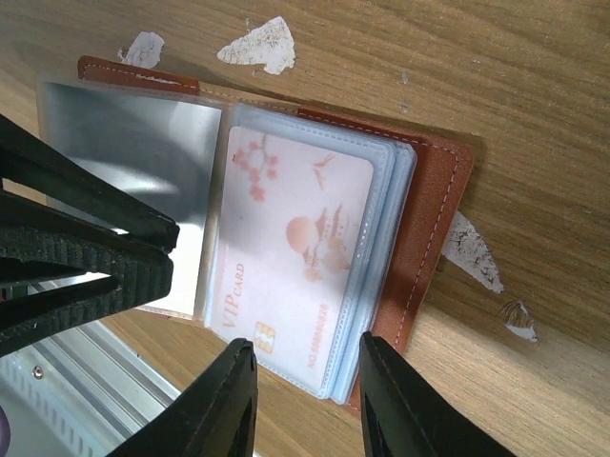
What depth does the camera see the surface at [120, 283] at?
11.0 cm
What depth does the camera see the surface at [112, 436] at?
24.0 cm
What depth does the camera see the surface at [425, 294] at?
11.7 cm
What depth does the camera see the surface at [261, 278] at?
13.7 cm
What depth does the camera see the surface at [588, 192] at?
9.4 cm
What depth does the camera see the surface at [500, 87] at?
9.9 cm
